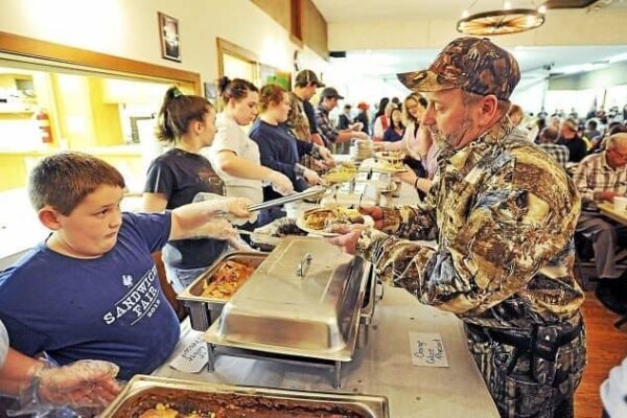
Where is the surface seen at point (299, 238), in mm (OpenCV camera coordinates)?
(-41, 87, 1180)

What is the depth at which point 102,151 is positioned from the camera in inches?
108

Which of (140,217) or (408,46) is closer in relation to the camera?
(140,217)

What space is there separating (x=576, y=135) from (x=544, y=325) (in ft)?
16.8

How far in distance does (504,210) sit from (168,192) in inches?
44.4

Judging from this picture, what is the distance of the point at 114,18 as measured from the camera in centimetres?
185

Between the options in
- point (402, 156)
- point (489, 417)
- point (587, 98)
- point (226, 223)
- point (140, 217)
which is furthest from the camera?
point (587, 98)

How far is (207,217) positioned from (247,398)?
25.6 inches

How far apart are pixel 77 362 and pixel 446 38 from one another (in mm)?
8147

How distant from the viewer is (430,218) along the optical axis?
4.24 ft

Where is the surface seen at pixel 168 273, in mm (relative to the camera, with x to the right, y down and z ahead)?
(-564, 251, 1577)

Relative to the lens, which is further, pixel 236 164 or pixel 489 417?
pixel 236 164

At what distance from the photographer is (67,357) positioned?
0.84m

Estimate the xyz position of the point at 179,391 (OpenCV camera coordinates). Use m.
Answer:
(-0.25, 0.34, 0.75)

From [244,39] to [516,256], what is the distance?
3.39 m

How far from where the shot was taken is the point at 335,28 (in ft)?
26.1

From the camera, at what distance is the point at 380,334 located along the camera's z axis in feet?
3.35

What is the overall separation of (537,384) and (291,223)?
2.98ft

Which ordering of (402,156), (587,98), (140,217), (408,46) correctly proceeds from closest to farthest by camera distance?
(140,217), (402,156), (408,46), (587,98)

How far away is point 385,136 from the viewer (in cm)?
526

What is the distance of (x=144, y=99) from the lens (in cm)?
291

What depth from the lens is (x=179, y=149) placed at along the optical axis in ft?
5.01

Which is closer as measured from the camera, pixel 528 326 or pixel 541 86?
pixel 528 326
